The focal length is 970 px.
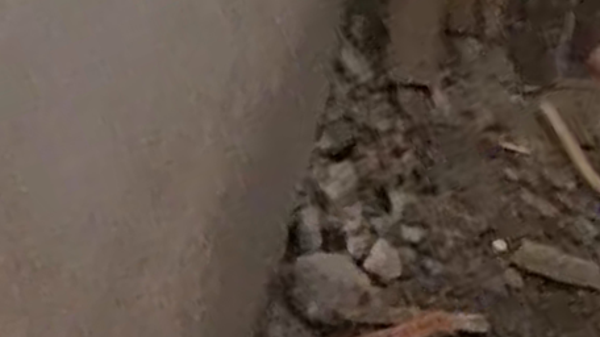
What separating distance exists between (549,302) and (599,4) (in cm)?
81.1

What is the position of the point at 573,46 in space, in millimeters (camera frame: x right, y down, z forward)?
(580, -263, 2150)

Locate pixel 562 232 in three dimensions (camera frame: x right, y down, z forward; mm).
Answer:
(463, 111, 1809)

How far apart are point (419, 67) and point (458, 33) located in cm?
13.9

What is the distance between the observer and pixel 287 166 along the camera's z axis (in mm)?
1855

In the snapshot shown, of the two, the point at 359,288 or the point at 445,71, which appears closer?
the point at 359,288

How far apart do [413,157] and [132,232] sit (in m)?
0.953

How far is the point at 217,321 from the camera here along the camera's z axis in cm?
155.8

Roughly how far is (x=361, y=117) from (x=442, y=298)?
459mm

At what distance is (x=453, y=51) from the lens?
6.912ft

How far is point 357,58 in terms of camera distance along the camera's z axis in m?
2.039

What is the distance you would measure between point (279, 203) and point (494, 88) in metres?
0.562

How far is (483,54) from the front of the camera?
212.9cm

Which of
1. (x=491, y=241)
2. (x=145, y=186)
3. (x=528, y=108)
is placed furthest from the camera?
(x=528, y=108)

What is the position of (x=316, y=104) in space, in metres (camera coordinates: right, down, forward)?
(0.032, -0.128, 1.946)

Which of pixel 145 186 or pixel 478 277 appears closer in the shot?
pixel 145 186

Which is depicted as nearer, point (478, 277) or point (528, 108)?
point (478, 277)

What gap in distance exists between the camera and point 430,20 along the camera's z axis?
2.117 meters

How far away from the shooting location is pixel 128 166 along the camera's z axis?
40.35 inches

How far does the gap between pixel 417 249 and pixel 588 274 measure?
28.8 centimetres

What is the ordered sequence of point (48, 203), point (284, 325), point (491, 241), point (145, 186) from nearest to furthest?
point (48, 203) < point (145, 186) < point (284, 325) < point (491, 241)

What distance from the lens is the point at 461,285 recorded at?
1694 millimetres

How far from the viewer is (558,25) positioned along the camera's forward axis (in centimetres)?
216.4
